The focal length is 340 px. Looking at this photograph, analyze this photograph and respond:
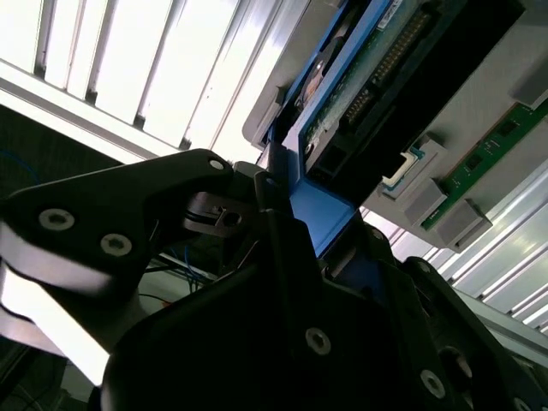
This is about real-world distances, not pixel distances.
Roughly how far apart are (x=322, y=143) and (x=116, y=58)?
0.671 feet

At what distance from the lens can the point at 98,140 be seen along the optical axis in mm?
277

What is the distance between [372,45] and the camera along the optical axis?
0.369 ft

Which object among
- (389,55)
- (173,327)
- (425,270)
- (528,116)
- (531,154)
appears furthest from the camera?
(531,154)

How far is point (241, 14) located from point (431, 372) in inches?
8.94

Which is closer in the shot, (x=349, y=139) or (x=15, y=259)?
(x=15, y=259)

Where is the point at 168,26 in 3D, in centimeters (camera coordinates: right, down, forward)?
(-7.1, -12.1, 22.9)

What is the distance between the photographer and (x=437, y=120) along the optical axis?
0.780 ft

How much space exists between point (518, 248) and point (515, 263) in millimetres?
17

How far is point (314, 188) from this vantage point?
0.11m

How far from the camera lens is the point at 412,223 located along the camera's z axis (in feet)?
0.91

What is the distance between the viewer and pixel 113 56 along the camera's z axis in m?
0.24

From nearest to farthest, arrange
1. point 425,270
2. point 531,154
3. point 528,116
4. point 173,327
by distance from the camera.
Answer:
1. point 173,327
2. point 425,270
3. point 528,116
4. point 531,154

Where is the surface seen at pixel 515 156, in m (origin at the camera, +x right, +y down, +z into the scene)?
(0.179, -0.035, 0.247)

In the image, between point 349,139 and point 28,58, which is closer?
point 349,139

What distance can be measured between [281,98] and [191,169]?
156 millimetres

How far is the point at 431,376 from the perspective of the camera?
0.07m

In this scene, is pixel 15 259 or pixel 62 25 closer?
pixel 15 259

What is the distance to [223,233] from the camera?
11.4 cm

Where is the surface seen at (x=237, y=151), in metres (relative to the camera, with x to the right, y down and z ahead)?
(-0.028, -0.042, 0.274)

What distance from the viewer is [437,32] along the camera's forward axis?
0.09 metres

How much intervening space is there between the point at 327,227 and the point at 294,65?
152mm

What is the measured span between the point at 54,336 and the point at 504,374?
0.339 feet
